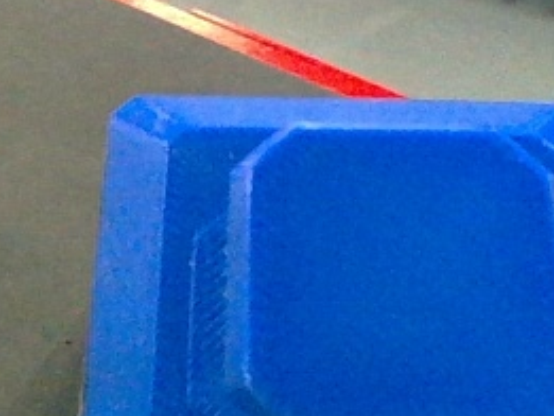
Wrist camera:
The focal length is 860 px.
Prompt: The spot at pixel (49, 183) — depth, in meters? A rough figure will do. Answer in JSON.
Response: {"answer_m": 0.49}

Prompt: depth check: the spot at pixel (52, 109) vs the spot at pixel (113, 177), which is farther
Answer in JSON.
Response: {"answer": "spot at pixel (52, 109)"}

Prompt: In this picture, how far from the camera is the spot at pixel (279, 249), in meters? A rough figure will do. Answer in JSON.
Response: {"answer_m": 0.07}

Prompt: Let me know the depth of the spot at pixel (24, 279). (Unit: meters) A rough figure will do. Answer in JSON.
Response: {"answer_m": 0.42}

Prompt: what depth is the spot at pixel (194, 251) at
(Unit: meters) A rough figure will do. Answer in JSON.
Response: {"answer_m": 0.07}

